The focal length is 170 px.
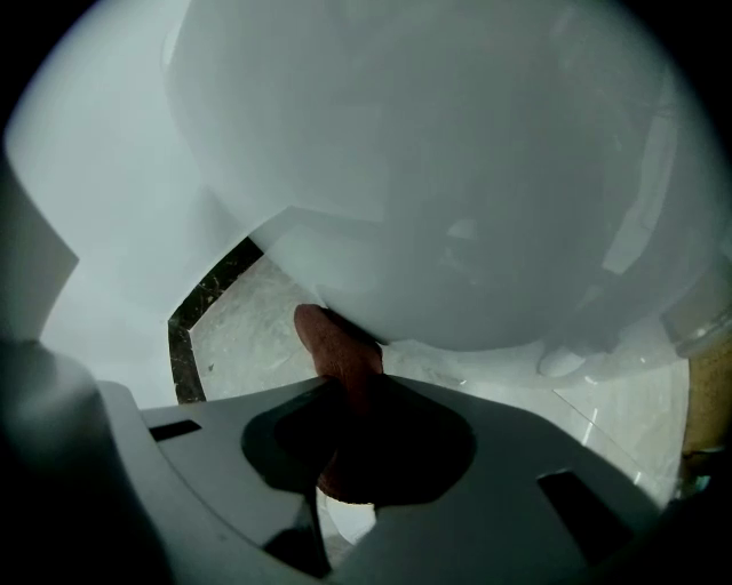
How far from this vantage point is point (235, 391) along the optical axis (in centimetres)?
34.2

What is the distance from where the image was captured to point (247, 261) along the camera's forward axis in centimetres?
54.4

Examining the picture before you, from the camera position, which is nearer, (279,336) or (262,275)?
(279,336)

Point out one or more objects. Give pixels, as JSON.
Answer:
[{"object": "toilet", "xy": [458, 171]}]

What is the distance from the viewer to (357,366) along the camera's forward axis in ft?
0.326

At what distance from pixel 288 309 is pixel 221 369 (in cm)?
27.4

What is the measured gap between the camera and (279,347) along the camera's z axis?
38.7cm

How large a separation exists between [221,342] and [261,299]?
18.7 cm

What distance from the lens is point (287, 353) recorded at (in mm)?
376

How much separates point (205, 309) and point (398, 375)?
68.2 centimetres

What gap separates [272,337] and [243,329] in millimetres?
121

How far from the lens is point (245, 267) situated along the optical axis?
0.550 m

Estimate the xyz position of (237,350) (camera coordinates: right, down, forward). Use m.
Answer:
(-0.357, 0.171, 0.402)

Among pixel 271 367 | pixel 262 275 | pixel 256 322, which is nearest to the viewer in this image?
pixel 271 367

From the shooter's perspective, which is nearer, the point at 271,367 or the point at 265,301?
the point at 271,367

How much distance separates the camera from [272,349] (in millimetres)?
388

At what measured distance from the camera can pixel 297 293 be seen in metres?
0.464

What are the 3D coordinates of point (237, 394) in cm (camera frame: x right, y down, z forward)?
(-32.5, 26.9, 33.7)
